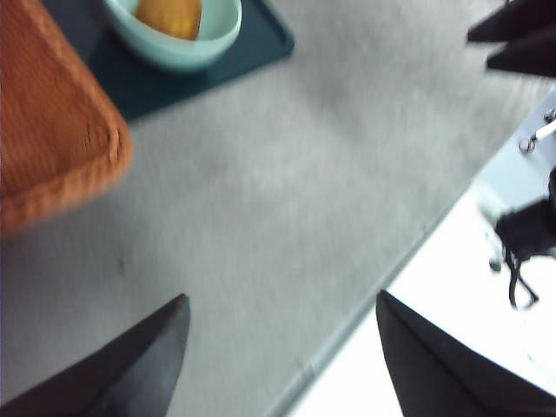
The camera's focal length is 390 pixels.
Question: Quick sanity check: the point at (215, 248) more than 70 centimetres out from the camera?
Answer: no

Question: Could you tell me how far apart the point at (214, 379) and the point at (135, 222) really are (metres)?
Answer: 0.131 metres

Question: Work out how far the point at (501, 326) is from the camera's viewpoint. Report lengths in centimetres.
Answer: 43.7 centimetres

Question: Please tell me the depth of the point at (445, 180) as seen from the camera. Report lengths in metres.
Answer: 0.499 metres

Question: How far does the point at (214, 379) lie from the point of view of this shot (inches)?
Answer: 11.3 inches

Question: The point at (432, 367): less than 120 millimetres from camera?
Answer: yes

